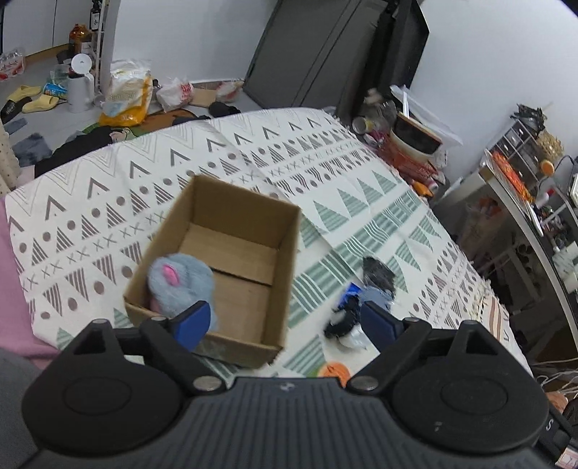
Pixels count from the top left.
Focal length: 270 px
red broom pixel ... not in this picture
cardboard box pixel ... column 231, row 267
